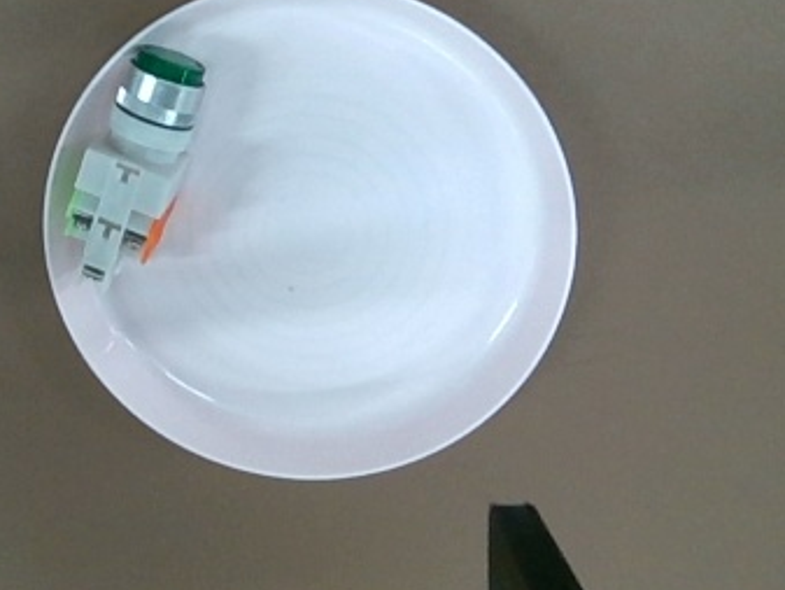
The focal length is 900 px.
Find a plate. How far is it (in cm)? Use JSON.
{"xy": [371, 285], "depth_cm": 33.2}
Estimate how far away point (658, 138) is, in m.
0.311
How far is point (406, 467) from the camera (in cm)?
35.7
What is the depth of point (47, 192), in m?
0.310
